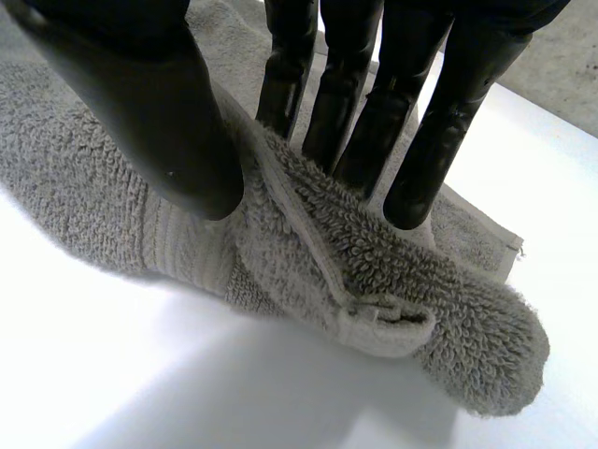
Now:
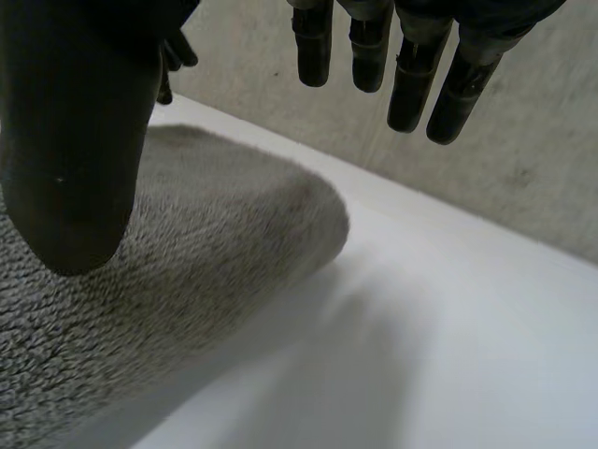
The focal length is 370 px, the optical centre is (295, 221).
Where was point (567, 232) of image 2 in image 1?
out of view
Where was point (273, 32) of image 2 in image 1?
out of view
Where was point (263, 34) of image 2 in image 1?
out of view
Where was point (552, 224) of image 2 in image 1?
out of view
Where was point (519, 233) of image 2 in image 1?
out of view
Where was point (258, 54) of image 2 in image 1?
out of view
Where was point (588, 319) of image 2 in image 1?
out of view
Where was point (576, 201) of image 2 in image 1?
out of view
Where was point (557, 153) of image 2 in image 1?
out of view
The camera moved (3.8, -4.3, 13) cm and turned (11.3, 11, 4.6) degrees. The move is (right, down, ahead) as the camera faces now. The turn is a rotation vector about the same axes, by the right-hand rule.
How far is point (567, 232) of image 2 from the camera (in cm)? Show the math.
Match in image 1: out of view, so can't triangulate
Depth ≈ 48.2 cm
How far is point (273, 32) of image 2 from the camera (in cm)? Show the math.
Match in image 1: out of view, so can't triangulate
Depth ≈ 62.8 cm
